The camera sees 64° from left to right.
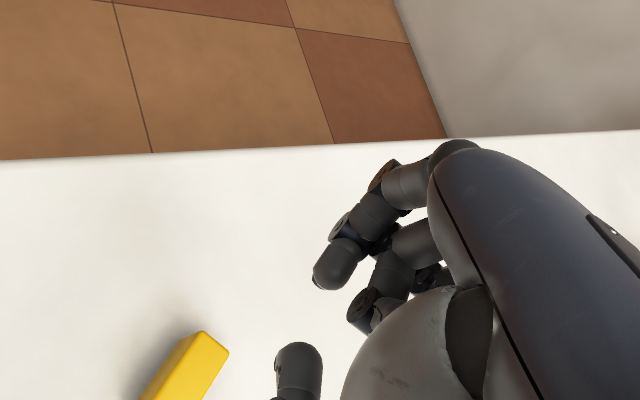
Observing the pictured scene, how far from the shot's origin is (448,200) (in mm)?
119

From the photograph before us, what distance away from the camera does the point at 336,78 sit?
1741mm

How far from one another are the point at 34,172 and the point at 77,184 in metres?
0.025

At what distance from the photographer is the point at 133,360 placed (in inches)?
11.95

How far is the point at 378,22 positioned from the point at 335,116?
1.903ft

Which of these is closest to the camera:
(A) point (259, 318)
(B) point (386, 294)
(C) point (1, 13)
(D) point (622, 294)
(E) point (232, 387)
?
(D) point (622, 294)

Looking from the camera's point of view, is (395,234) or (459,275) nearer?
(459,275)

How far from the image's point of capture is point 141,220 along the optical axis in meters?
0.338

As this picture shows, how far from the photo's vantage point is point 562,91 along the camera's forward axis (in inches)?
65.26

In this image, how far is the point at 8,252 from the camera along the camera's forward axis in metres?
0.286

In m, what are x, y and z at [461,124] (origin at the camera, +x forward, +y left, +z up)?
(1.956, -0.541, 0.289)

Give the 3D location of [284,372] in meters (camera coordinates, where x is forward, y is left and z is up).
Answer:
(0.157, 0.011, -0.053)

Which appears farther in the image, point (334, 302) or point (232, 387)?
point (334, 302)

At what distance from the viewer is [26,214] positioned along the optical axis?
29.8cm

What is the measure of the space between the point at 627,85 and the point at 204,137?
48.71 inches

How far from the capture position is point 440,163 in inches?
5.31

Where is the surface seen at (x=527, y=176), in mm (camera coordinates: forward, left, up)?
(116, -47, 5)

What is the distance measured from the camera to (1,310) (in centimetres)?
27.4

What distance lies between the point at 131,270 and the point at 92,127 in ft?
3.154

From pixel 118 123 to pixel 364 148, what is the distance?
2.936ft

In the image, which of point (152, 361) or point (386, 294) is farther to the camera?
point (152, 361)

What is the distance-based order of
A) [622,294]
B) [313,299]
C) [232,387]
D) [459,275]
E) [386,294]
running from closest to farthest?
1. [622,294]
2. [459,275]
3. [386,294]
4. [232,387]
5. [313,299]

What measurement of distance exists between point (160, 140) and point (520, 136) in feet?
2.873
